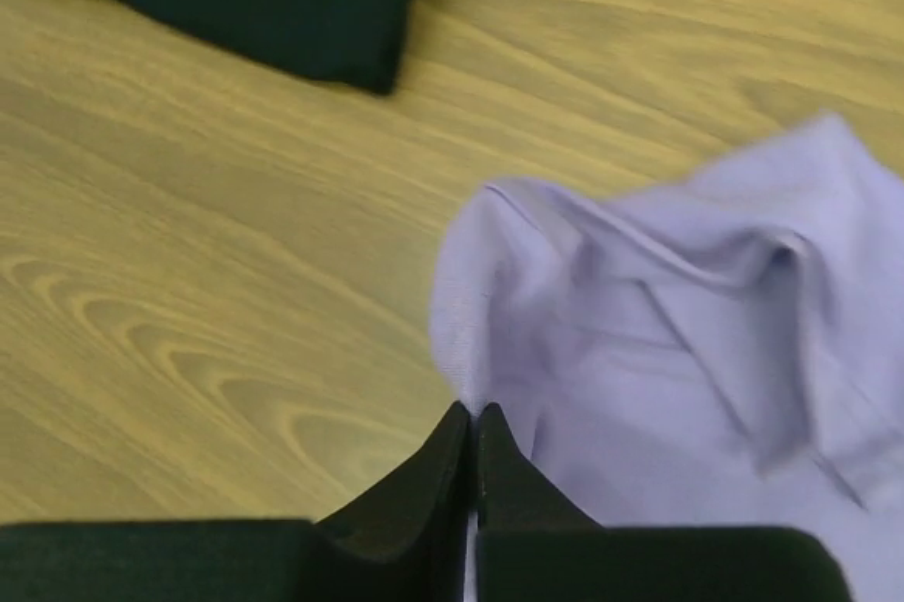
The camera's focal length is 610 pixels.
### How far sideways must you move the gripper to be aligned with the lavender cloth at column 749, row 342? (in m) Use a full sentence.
With respect to the gripper tips, the lateral displacement of the lavender cloth at column 749, row 342 is 0.082 m to the right.

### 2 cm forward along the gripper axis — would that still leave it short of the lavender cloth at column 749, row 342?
Yes.

